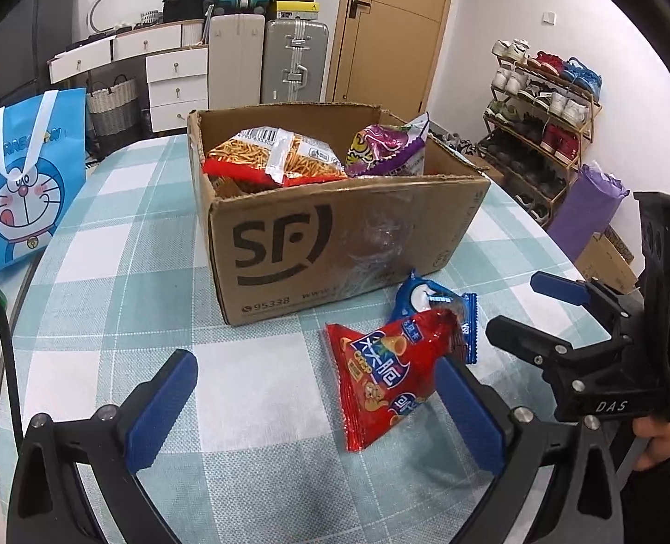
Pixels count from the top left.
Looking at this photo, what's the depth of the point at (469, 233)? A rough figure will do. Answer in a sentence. The z-distance from the camera to the point at (469, 233) is 16in.
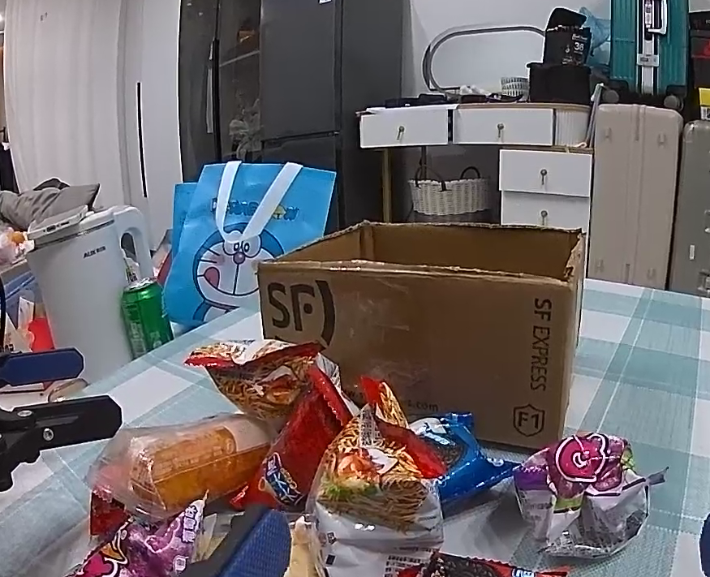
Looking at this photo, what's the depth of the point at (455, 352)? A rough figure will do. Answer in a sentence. The z-distance from the camera to the point at (455, 352) is 13in.
